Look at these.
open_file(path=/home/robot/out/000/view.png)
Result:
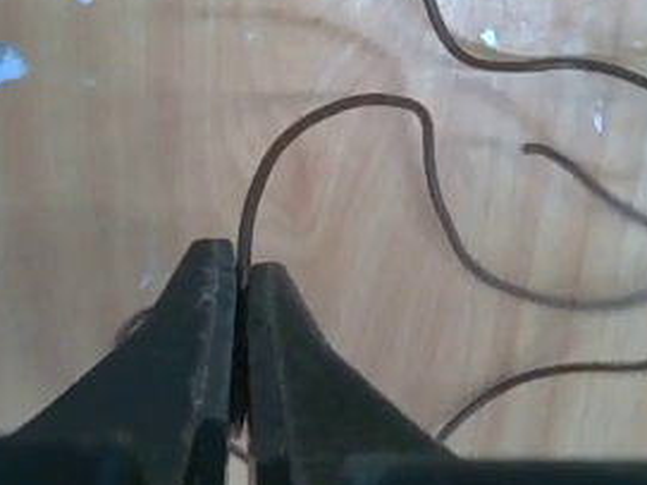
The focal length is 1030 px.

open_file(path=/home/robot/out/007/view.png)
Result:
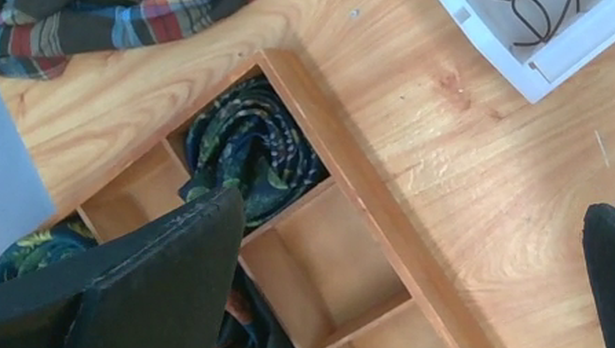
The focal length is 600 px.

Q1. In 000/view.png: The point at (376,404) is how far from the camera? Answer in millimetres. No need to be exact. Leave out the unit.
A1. 93

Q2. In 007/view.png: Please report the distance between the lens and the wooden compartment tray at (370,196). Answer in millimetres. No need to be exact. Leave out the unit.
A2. 362

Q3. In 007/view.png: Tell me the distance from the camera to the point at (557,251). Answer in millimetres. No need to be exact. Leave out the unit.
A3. 351

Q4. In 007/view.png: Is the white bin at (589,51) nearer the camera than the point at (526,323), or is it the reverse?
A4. white bin at (589,51)

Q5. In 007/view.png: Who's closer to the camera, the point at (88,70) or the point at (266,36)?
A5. point at (266,36)

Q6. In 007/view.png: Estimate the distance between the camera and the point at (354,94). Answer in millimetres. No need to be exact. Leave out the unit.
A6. 387

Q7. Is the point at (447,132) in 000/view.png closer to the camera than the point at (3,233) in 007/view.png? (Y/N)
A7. Y

